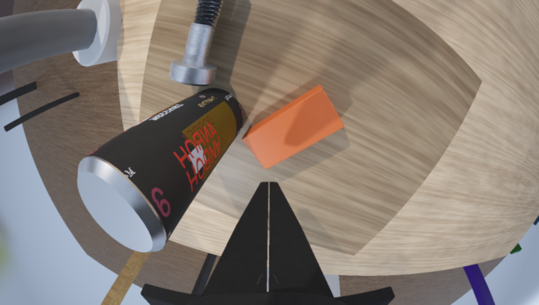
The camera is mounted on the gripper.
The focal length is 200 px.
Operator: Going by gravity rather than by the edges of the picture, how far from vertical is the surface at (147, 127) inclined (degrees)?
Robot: approximately 0 degrees
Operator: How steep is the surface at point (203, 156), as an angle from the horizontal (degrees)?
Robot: approximately 90 degrees
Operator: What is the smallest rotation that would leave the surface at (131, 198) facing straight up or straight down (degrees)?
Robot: approximately 45 degrees
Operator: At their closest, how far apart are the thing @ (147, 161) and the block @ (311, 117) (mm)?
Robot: approximately 5 millimeters
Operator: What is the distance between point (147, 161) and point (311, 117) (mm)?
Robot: approximately 117 millimeters
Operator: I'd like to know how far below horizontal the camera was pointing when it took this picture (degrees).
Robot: approximately 61 degrees
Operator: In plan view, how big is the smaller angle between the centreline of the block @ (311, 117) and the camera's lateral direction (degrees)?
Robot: approximately 36 degrees
